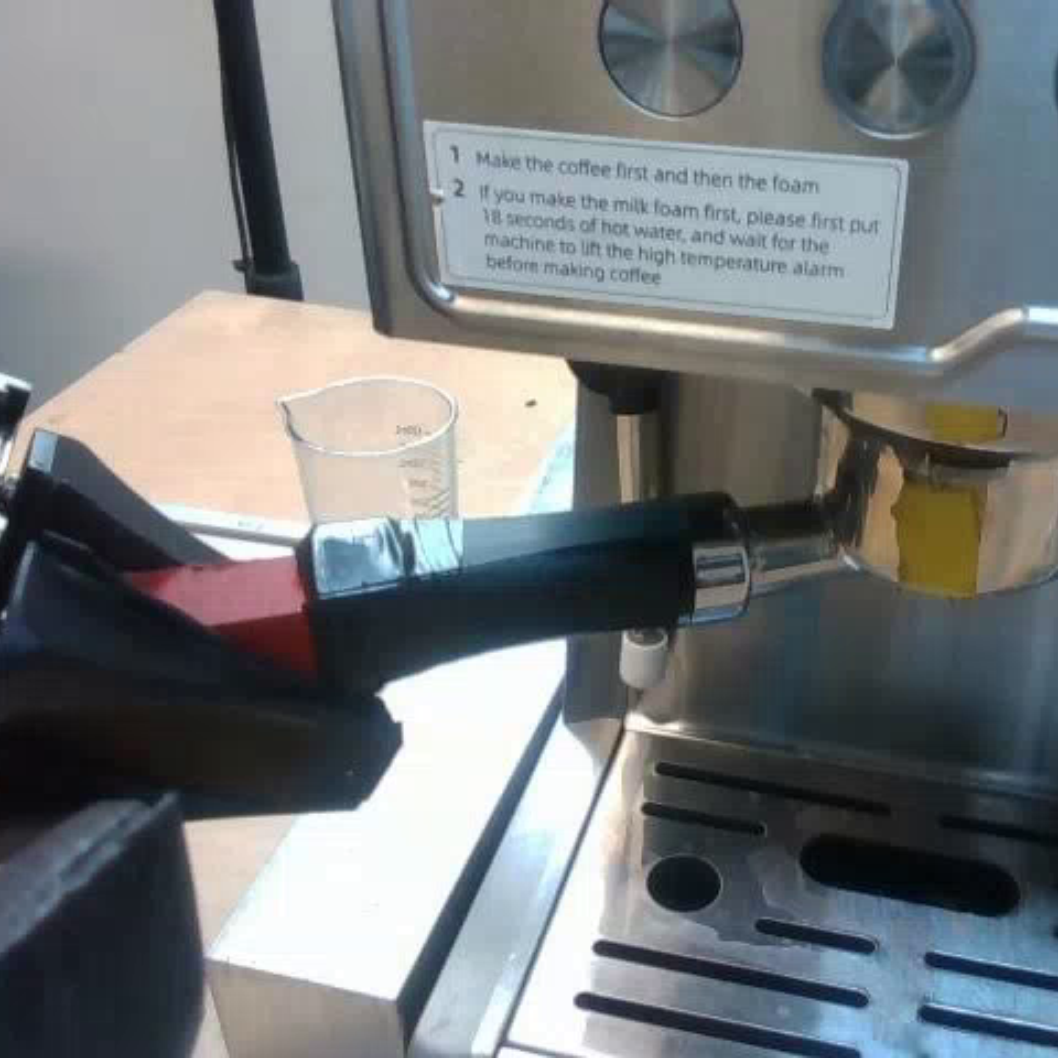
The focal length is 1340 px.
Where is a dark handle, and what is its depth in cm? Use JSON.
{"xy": [393, 616], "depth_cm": 24.3}
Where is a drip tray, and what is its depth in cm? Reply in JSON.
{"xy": [763, 902], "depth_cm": 33.9}
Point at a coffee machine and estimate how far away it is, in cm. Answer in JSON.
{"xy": [1010, 281], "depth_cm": 18.9}
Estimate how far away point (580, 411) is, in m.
0.345
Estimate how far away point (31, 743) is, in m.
0.225
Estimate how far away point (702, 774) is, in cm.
37.4
